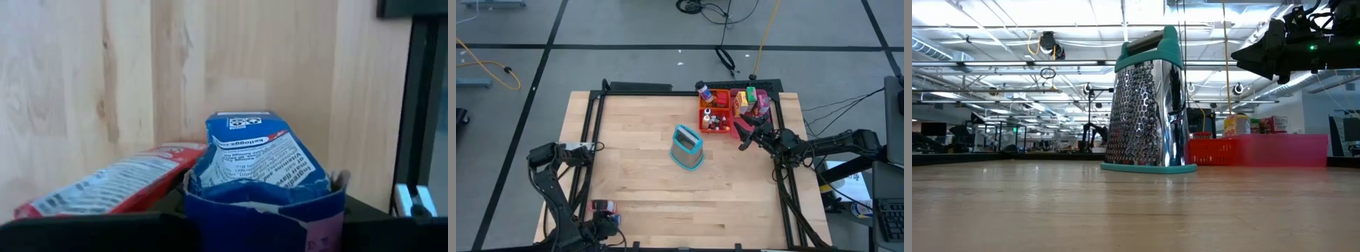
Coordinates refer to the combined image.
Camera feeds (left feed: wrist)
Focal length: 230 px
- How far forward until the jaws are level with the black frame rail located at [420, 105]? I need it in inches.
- 1.8 inches
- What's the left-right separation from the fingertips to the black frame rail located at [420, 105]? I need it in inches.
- 4.6 inches right
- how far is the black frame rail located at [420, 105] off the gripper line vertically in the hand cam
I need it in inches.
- 0.8 inches up
